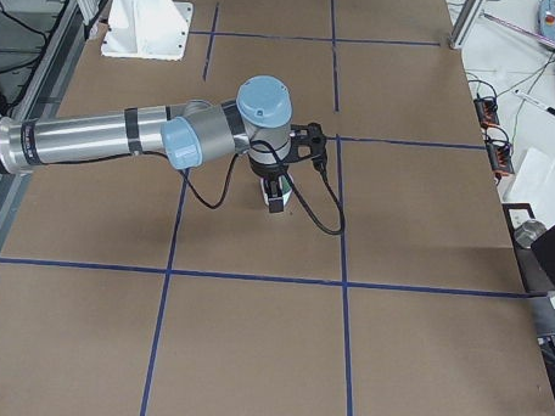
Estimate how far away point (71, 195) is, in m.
1.14
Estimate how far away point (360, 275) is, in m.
1.02
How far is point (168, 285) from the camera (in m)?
1.00
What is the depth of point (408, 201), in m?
1.13
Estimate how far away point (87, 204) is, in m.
1.12
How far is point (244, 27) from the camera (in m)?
1.51
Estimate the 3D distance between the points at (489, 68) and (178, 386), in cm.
137.5
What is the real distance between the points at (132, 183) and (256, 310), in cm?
45.0
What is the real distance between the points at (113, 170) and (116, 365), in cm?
47.4
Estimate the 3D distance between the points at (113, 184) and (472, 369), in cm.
91.0
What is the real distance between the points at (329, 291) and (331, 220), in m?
0.17
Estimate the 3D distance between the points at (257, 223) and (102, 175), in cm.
42.4
